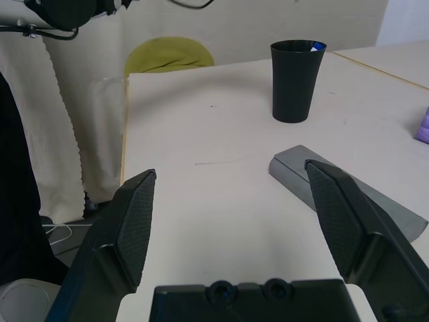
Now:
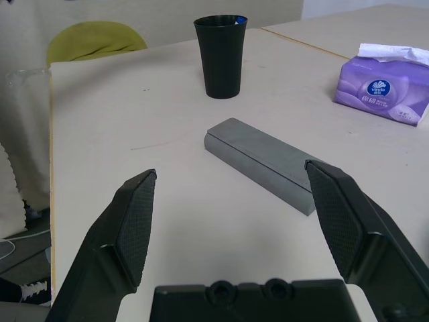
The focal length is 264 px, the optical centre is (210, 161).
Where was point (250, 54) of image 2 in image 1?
[321, 79]
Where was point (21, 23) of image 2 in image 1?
[109, 36]
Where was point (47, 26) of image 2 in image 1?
[129, 39]
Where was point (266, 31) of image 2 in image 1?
[339, 55]
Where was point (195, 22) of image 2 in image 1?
[272, 46]
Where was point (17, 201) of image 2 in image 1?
[79, 191]
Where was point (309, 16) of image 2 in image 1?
[386, 41]
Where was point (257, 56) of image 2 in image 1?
[328, 82]
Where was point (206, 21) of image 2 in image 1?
[283, 46]
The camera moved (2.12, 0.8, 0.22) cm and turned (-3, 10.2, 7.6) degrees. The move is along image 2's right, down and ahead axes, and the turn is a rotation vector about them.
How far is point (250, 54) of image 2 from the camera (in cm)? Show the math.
Same point in image 1: (321, 79)
Lens distortion: small
With the camera's turn undone = (321, 79) rotated by (3, -10.2, -7.6) degrees = (259, 58)
Parallax in x = 259 - 250 = 9 px, too small to triangulate
Estimated depth ~ 62.1 cm
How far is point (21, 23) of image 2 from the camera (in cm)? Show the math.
Same point in image 1: (109, 36)
Lens distortion: small
With the camera's turn undone = (109, 36) rotated by (3, -10.2, -7.6) degrees = (27, 25)
Parallax in x = 27 - 21 = 6 px, too small to triangulate
Estimated depth ~ 91.4 cm
